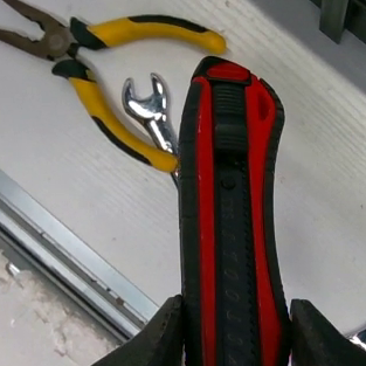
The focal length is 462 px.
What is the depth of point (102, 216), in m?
0.29
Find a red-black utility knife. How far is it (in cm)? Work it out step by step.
Position in the image: (232, 249)
Edge pixels: (182, 276), (279, 273)
Size in the image = √((279 - 182)² + (276 - 273)²) = 97 px
Actual size ≈ 3.0 cm
Distance from the camera = focal length · actual size / size in the image = 462 · 3.0 / 97 = 14.3 cm
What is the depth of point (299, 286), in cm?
28.3
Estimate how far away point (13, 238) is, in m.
0.31
